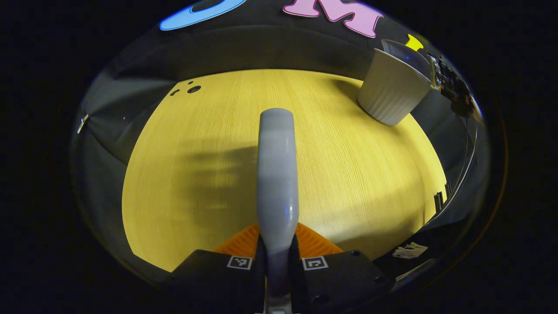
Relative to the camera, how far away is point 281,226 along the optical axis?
78mm

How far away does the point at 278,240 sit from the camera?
78 mm

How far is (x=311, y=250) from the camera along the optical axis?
7.5cm

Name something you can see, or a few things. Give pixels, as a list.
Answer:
- desk (348, 174)
- small broom (277, 174)

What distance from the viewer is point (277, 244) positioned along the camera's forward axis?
0.078m

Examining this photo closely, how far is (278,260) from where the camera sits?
76 millimetres
